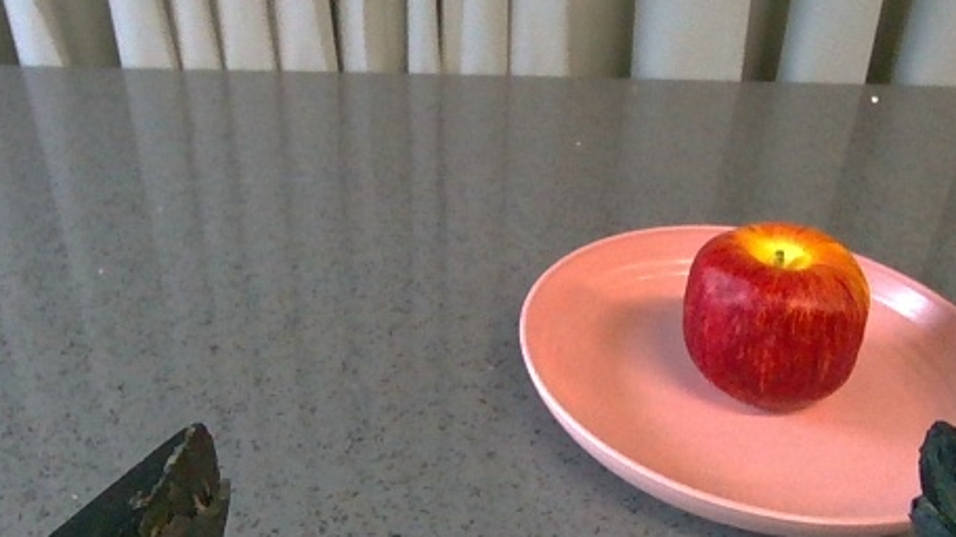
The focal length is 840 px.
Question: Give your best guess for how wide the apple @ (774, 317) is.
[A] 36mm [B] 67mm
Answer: [B]

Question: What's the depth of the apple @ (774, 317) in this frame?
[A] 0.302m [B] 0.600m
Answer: [A]

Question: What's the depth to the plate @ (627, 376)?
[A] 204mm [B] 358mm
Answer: [B]

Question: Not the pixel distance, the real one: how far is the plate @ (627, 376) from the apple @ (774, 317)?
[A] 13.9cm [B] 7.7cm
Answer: [B]

